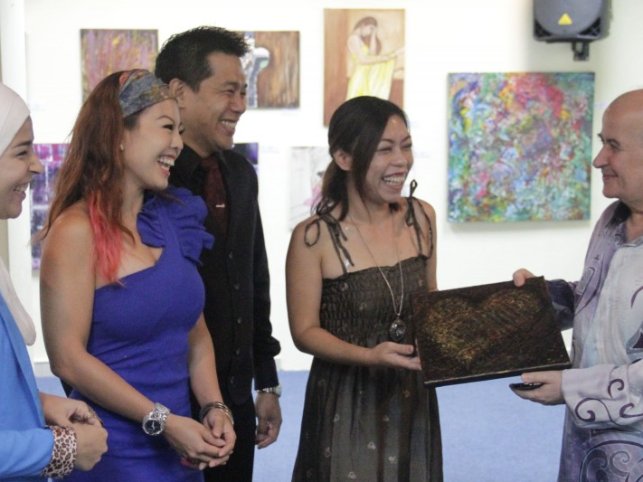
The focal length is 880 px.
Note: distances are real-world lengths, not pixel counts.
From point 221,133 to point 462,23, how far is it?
486 cm

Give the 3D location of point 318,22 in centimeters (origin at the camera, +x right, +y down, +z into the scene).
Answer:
(-2, -170, 683)

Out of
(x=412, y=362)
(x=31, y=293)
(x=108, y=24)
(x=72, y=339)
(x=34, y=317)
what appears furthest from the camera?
(x=108, y=24)

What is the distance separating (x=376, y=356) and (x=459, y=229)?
4919mm

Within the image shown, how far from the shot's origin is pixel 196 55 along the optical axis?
99.8 inches

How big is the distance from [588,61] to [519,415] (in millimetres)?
2936

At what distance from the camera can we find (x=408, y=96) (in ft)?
22.9

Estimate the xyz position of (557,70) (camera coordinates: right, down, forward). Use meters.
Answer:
(1.86, -1.35, 7.07)

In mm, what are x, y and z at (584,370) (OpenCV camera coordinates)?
(651, 321, 2217)

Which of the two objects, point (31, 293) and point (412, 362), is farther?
point (31, 293)

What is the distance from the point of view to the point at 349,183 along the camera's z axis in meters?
2.61

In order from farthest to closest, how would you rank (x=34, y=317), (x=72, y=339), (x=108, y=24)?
(x=108, y=24), (x=34, y=317), (x=72, y=339)

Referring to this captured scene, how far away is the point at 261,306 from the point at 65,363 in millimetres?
926

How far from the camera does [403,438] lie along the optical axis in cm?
248

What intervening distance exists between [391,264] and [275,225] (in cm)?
450

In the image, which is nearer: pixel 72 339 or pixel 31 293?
pixel 72 339

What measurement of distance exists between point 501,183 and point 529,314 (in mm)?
4830

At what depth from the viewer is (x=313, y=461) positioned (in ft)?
8.23

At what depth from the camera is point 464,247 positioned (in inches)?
280

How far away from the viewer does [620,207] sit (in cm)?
240

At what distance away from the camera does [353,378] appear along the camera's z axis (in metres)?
2.51

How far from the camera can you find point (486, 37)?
6993 mm

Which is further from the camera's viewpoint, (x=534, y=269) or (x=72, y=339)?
(x=534, y=269)
